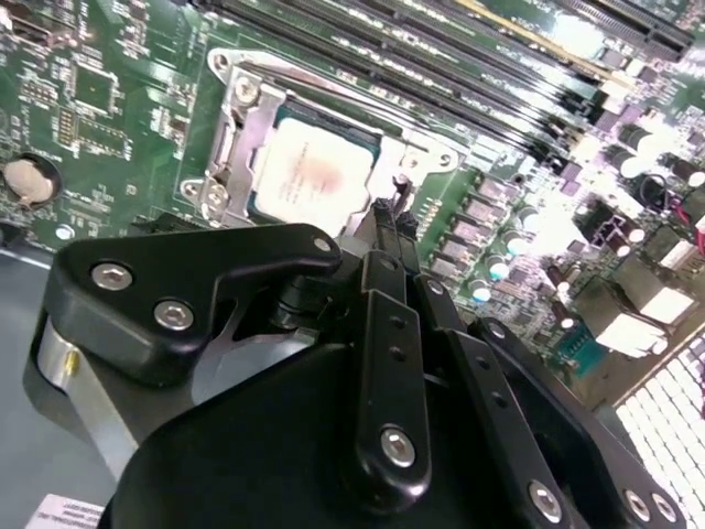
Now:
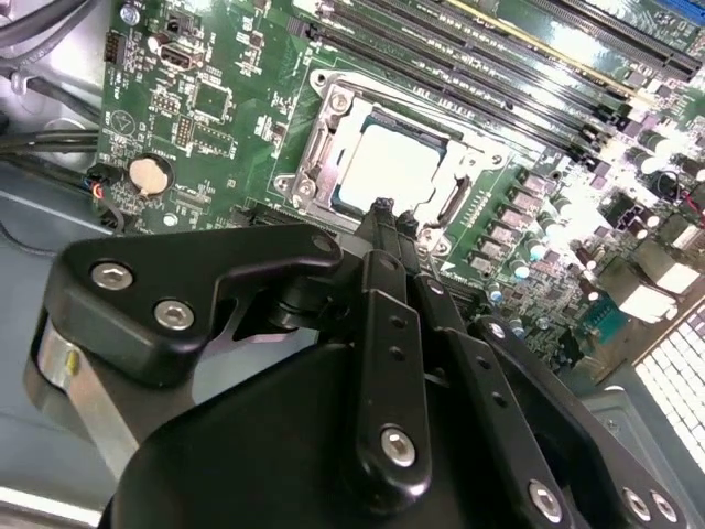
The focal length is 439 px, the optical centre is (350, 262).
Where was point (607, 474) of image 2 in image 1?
on the gripper
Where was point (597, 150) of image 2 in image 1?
[566, 148]
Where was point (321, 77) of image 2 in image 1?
[222, 59]
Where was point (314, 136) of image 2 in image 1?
[219, 132]
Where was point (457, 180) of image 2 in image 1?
[398, 185]
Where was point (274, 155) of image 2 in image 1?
[178, 156]
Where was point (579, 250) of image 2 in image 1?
[551, 269]
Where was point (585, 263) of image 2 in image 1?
[557, 285]
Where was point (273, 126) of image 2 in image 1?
[172, 120]
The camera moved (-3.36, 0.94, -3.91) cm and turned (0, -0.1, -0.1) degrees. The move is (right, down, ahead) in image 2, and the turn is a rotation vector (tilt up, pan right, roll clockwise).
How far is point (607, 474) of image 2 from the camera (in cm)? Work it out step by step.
In image 1: it moves with the camera, so can't triangulate
Depth by eye ≈ 8.0 cm
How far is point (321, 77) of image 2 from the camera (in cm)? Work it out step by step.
In image 1: (222, 59)
Lens distortion: small
Corrected for the turn = (222, 59) rotated by (0, 0.1, 0.1) degrees = (223, 59)
Disparity in x = 223 - 321 = -98 px
Pixels from centre = 223 - 350 = -127 px
Depth = (focal length · move right - pixels from centre · move ahead) / disparity = (439 · (-3.36) - (-127) · (-3.91)) / (-98) = (-1475.04 - 496.57) / (-98) = -1971.61 / (-98) = 20.1 cm
